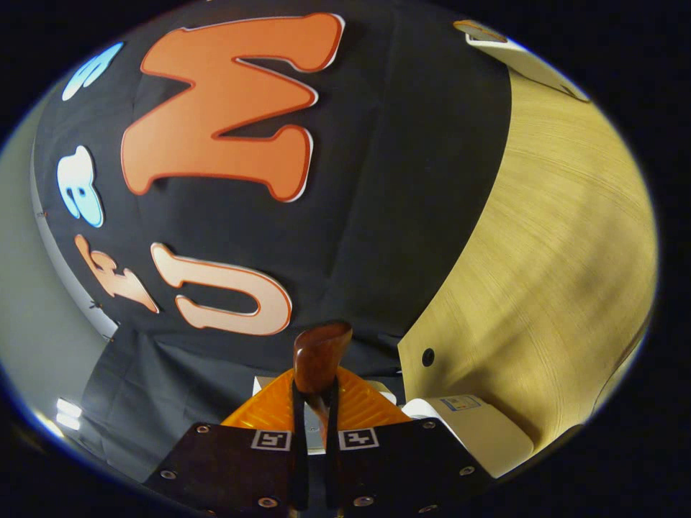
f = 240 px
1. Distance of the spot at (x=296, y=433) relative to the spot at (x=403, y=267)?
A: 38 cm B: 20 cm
A: 38 cm
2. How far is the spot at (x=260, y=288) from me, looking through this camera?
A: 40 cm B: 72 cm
A: 40 cm
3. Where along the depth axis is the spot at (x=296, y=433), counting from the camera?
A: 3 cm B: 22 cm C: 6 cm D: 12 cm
C: 6 cm
